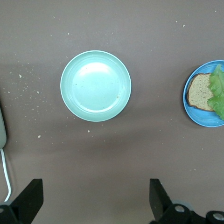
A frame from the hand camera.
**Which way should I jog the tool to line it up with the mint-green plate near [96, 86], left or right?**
left

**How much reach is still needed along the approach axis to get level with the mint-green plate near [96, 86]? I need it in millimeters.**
approximately 371 mm

